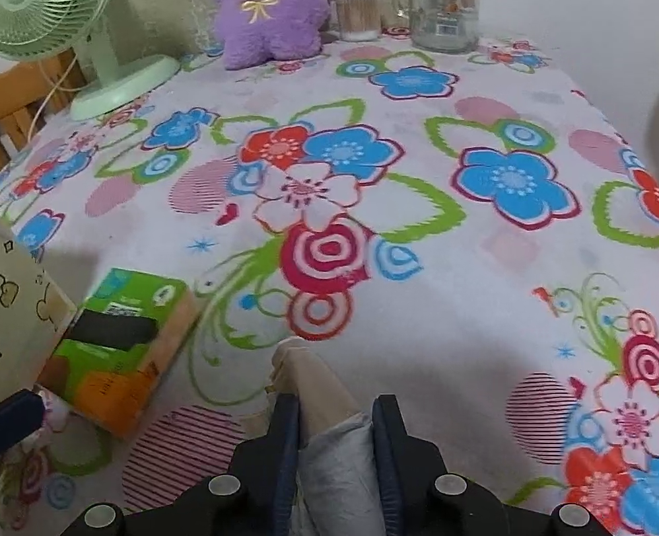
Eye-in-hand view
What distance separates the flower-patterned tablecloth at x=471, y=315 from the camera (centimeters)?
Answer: Roughly 17.2 cm
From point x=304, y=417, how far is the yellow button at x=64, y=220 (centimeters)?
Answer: Not in this picture
